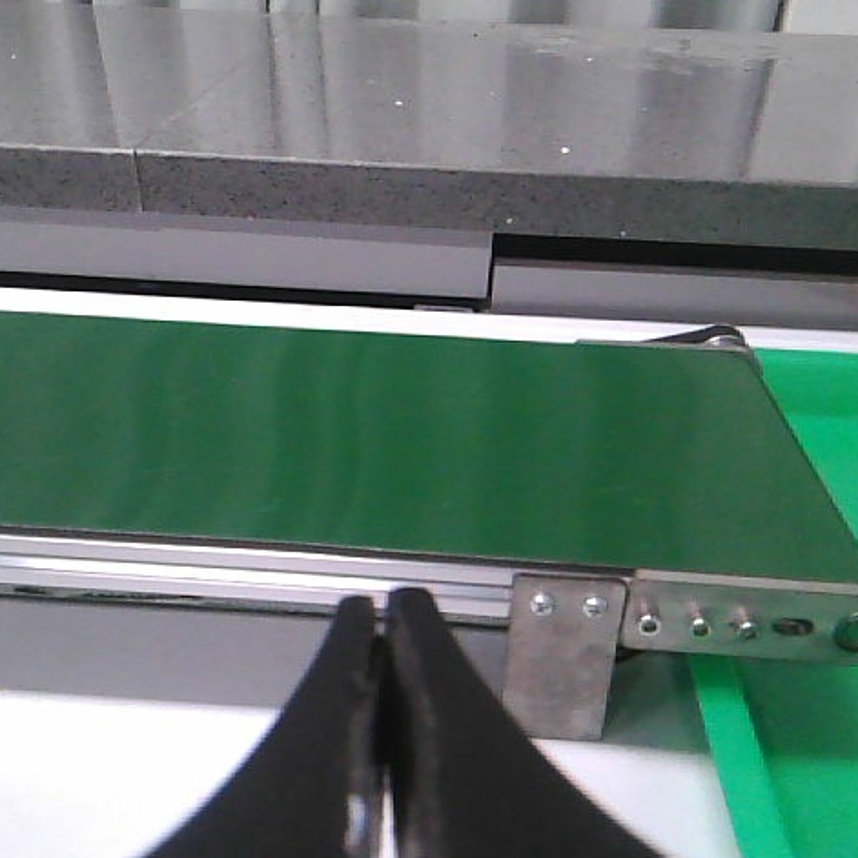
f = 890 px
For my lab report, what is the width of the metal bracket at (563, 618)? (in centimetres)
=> 3.3 cm
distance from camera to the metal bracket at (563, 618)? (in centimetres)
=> 27.5 cm
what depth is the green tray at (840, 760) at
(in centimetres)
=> 29.4 cm
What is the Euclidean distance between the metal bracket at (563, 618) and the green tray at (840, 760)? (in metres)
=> 0.107 m
